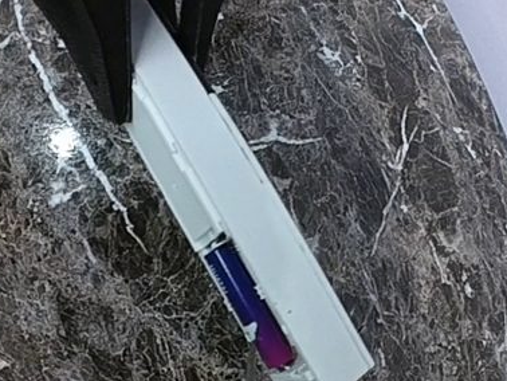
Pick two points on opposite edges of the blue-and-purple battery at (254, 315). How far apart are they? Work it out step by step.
Physical size ≈ 4.3 cm
Edge pixels: (216, 247), (284, 367)
Size in pixels = √((284 − 216)² + (367 − 247)²) = 138 px
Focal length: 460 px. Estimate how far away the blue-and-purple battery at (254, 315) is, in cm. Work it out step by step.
Depth = focal length × physical size / size in pixels = 460 × 4.3 / 138 = 14.3 cm
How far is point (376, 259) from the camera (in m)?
0.377
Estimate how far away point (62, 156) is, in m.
0.291
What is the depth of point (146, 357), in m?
0.289
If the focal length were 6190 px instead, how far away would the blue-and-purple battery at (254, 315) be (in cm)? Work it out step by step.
Depth = focal length × physical size / size in pixels = 6190 × 4.3 / 138 = 192.9 cm
